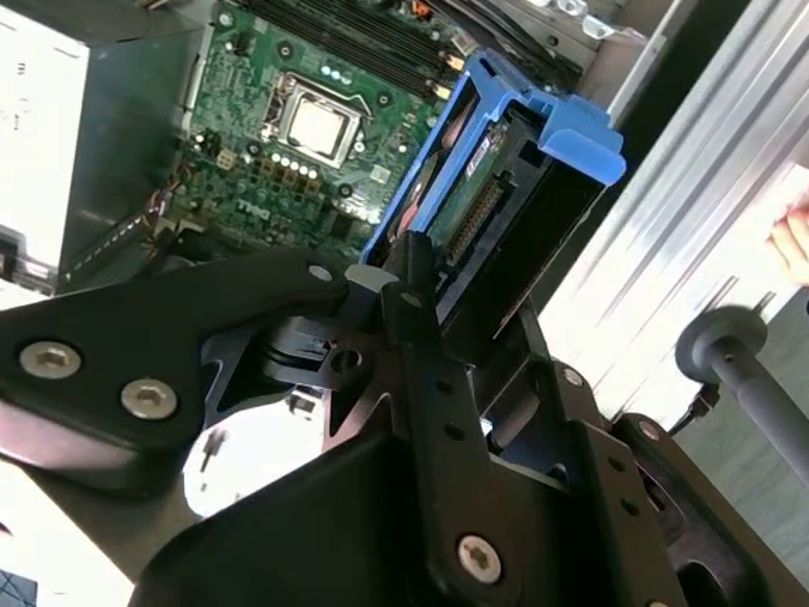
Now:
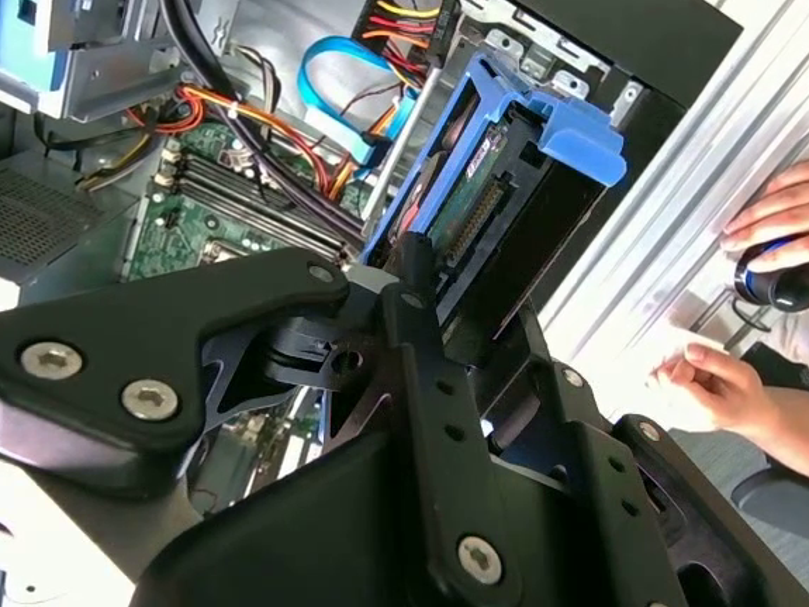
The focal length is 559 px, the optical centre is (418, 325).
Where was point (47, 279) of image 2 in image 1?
[114, 58]
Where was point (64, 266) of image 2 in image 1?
[131, 60]
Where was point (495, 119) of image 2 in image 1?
moved
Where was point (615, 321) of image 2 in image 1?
[736, 165]
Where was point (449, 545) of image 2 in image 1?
on the gripper
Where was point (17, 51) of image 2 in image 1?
out of view
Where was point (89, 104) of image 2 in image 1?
out of view
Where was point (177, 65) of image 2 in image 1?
out of view
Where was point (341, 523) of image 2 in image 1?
on the gripper
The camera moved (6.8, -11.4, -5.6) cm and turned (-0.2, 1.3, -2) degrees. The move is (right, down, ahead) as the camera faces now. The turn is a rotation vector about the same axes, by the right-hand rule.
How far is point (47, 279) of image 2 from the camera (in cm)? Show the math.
Match in image 1: (114, 58)
Lens distortion: small
Corrected for the turn = (114, 58) rotated by (0.2, -1.3, 2) degrees = (107, 41)
Parallax in y = 41 - 279 = -238 px
Pixels from centre = 41 - 325 = -284 px
Depth = (focal length * move down - pixels from centre * move ahead) / parallax = (559 * (-11.4) - (-284) * (-5.6)) / (-238) = (-6372.6 - 1590.4) / (-238) = -7963 / (-238) = 33.5 cm
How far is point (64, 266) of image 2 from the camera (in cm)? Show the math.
Match in image 1: (131, 60)
Lens distortion: small
Corrected for the turn = (131, 60) rotated by (0.2, -1.3, 2) degrees = (124, 44)
Parallax in y = 44 - 266 = -222 px
Pixels from centre = 44 - 325 = -281 px
Depth = (focal length * move down - pixels from centre * move ahead) / parallax = (559 * (-11.4) - (-281) * (-5.6)) / (-222) = (-6372.6 - 1573.6) / (-222) = -7946.2 / (-222) = 35.8 cm
